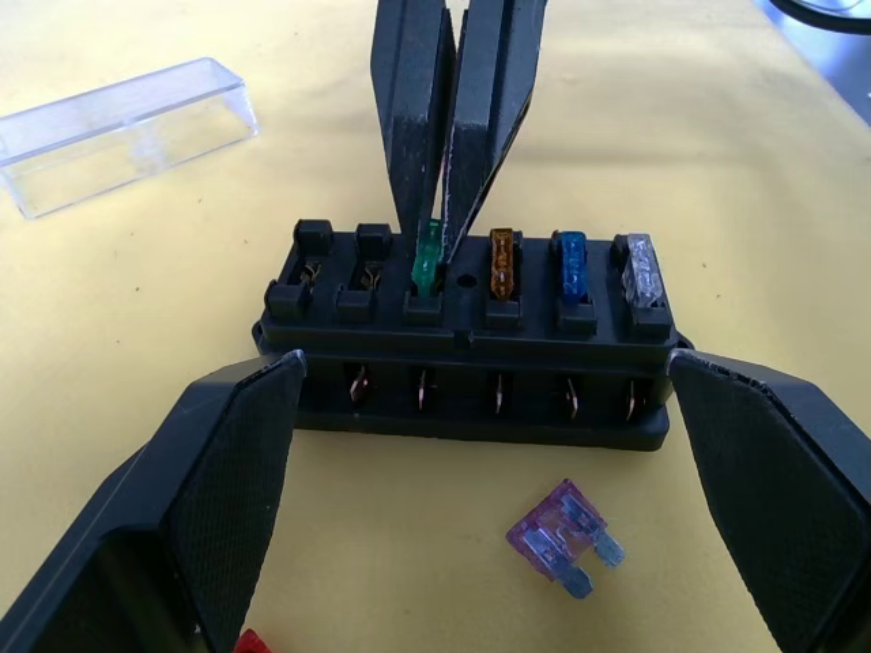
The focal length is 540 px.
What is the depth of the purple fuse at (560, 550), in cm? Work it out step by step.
Physical size ≈ 1.8 cm
Opposite edges: (538, 571), (600, 515)
Size in the image = √((600 − 538)² + (571 − 515)²) = 84 px
Distance from the camera = focal length × physical size ÷ size in the image = 540 × 1.8 ÷ 84 = 11.6 cm
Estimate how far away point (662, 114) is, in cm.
22.0
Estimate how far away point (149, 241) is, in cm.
18.4
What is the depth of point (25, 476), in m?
0.126
